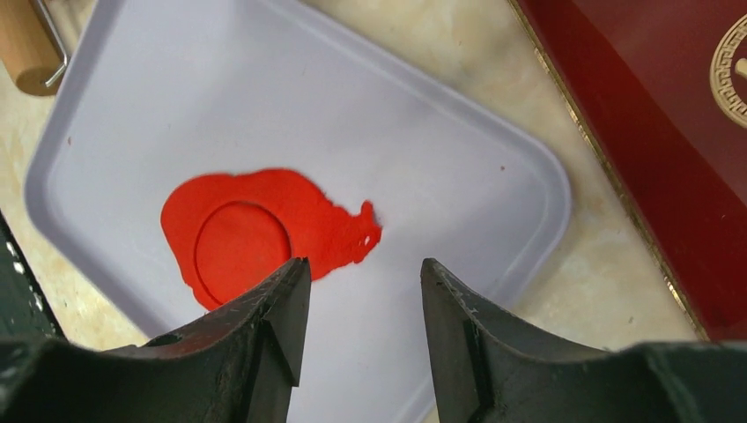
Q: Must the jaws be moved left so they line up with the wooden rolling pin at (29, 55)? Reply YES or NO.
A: YES.
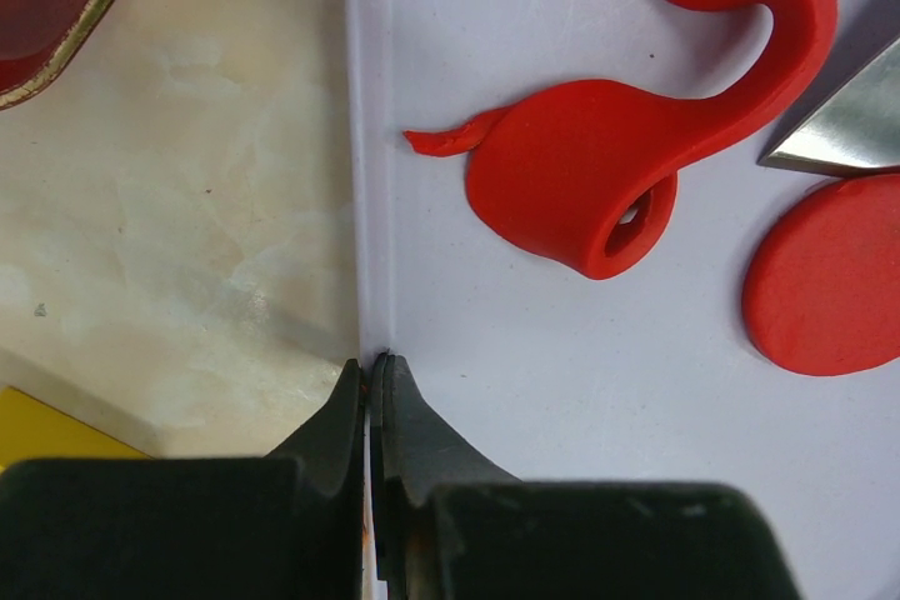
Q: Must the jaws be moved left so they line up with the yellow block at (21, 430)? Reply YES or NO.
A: YES.
